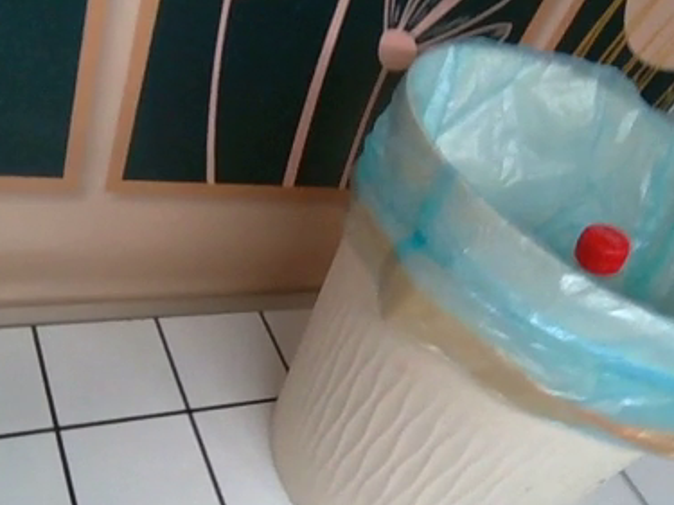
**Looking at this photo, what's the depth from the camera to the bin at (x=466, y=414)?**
374 millimeters

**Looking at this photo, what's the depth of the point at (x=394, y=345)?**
389 millimeters

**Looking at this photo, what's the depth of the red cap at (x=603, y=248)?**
433 millimeters

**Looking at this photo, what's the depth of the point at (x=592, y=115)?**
517 millimeters

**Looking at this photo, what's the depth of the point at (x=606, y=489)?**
648 millimeters

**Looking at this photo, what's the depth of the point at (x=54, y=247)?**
559 millimeters

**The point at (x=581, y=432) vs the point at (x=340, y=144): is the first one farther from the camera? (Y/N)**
N

